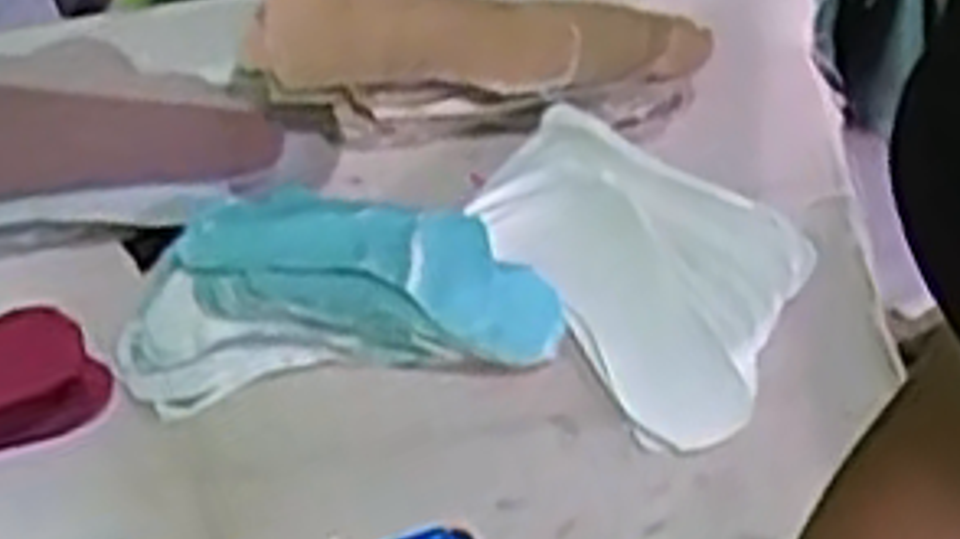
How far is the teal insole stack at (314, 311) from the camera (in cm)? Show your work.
Edges: (116, 356), (558, 297)
Actual size ≈ 22.1 cm
Size in pixels = √((558 - 116)² + (356 - 297)²) = 446 px
Focal length ≈ 1850 px
Distance = focal length · actual size / size in pixels = 1850 · 22.1 / 446 = 91.7 cm
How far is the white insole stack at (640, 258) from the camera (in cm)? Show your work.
Edges: (466, 207), (760, 359)
Actual size ≈ 16.7 cm
Size in pixels = √((760 - 466)² + (359 - 207)²) = 331 px
Distance = focal length · actual size / size in pixels = 1850 · 16.7 / 331 = 93.3 cm
